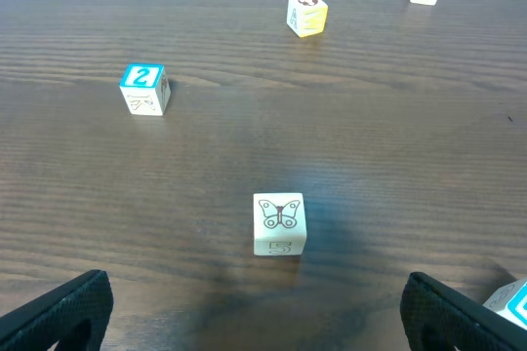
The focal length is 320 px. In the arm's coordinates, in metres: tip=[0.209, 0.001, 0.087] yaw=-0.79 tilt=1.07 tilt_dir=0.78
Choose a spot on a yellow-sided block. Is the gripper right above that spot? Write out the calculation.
Yellow-sided block: pixel (307, 15)
Going straight down, the gripper lands at: (250, 338)
Gap right in the picture ≈ 0.053 m
Gap up in the picture ≈ 0.292 m
Picture right, in the arm's axes = (cos(yaw), sin(yaw)) = (cos(-0.79), sin(-0.79)) = (0.704, -0.710)
Picture up, in the arm's axes = (-sin(yaw), cos(yaw)) = (0.710, 0.704)
Move = gap right × picture right + gap up × picture up = 0.053 × (0.704, -0.710) + 0.292 × (0.710, 0.704) = (0.245, 0.168) m
Goal = tip + move = (0.209, 0.001) + (0.245, 0.168) = (0.454, 0.169) m
Distance to move = √(0.245² + 0.168²) = 0.297 m
Lined up (within 0.02 m)? 0.297 ≥ 0.02, so no
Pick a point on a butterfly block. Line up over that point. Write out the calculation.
Butterfly block: pixel (278, 223)
Going straight down, the gripper lands at: (250, 338)
Gap right in the picture ≈ 0.015 m
Gap up in the picture ≈ 0.055 m
Picture right, in the arm's axes = (cos(yaw), sin(yaw)) = (cos(-0.79), sin(-0.79)) = (0.704, -0.710)
Picture up, in the arm's axes = (-sin(yaw), cos(yaw)) = (0.710, 0.704)
Move = gap right × picture right + gap up × picture up = 0.015 × (0.704, -0.710) + 0.055 × (0.710, 0.704) = (0.050, 0.028) m
Goal = tip + move = (0.209, 0.001) + (0.050, 0.028) = (0.259, 0.029) m
Distance to move = √(0.050² + 0.028²) = 0.057 m
Already lined up (within 0.02 m)? 0.057 ≥ 0.02, so no
